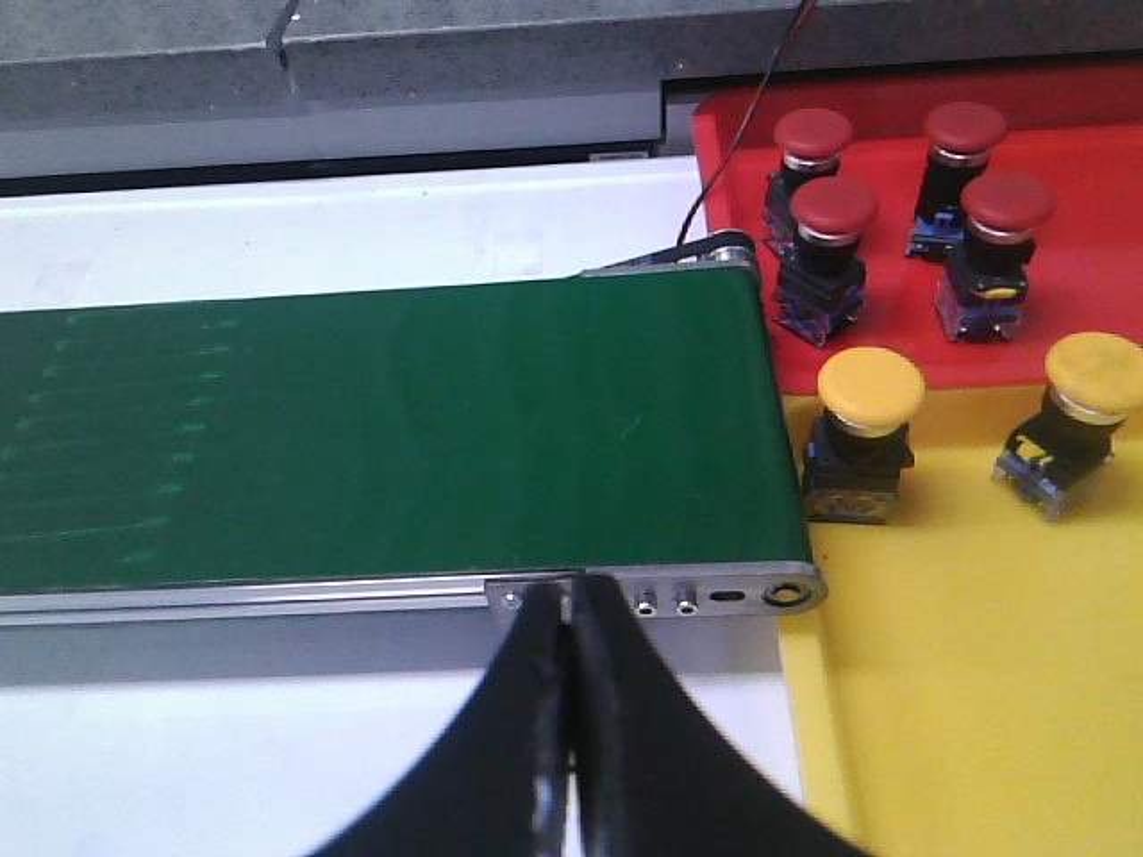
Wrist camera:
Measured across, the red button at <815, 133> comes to 3.7 cm.
